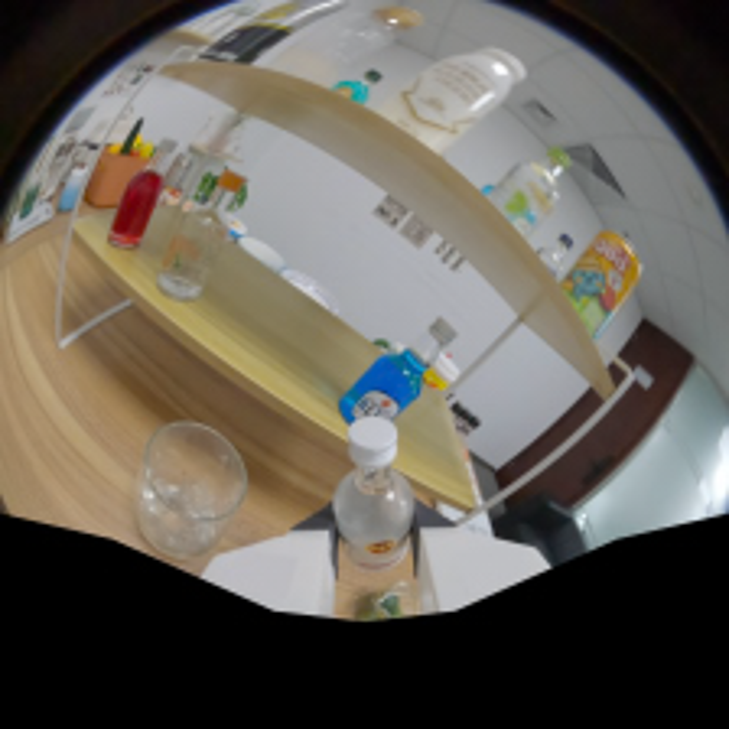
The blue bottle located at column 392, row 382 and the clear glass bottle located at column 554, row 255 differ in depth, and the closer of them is the blue bottle.
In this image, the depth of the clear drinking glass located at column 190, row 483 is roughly 18cm.
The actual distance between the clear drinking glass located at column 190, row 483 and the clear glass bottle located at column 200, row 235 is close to 18cm.
